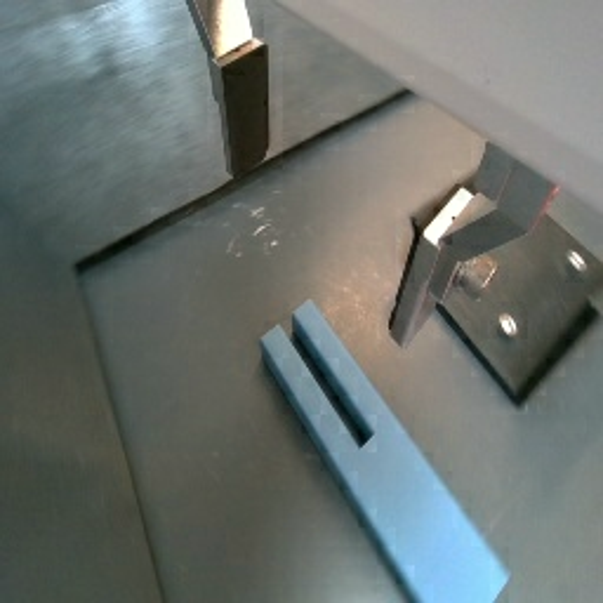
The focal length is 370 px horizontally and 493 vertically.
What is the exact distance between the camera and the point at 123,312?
253 millimetres

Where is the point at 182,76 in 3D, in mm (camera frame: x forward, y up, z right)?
(281, 131, -86)

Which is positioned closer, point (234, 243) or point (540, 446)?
point (540, 446)

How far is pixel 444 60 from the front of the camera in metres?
0.066

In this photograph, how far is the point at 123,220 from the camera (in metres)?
0.271

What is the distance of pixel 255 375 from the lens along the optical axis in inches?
9.13

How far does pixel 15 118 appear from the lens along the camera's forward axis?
24.2cm

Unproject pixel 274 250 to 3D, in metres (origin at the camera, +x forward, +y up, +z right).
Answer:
(0.279, 0.030, -0.015)

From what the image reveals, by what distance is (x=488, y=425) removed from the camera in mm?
217

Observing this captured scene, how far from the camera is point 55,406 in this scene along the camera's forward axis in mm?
187

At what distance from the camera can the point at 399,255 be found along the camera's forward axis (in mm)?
277

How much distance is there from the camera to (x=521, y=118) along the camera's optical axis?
0.061 metres

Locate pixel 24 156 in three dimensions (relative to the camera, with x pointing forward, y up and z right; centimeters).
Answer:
(24.5, 7.4, -18.1)

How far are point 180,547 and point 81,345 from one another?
109 mm

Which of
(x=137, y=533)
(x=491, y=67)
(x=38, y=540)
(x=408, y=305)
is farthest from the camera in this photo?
(x=137, y=533)

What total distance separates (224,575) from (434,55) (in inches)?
7.38

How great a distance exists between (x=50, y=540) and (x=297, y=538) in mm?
111

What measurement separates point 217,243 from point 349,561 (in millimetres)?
185

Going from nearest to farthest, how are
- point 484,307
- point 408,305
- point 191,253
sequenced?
point 408,305, point 484,307, point 191,253

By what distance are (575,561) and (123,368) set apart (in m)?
0.264

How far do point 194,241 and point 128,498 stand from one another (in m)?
0.146

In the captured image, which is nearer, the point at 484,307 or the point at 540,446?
the point at 540,446

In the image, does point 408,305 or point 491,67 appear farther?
point 408,305
